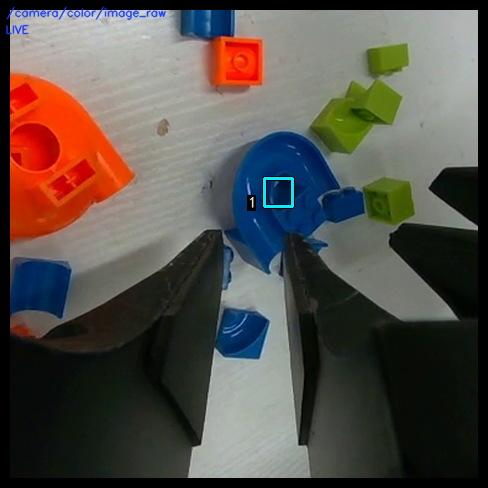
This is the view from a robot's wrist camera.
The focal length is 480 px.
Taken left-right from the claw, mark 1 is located 6mm right.
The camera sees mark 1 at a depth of 178mm.
